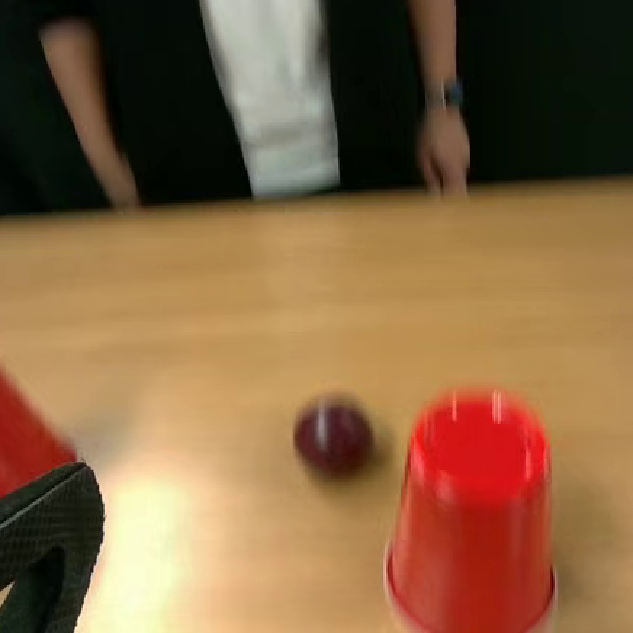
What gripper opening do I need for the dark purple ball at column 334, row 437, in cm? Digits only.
5.0
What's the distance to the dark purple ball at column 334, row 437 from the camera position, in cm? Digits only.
35.7
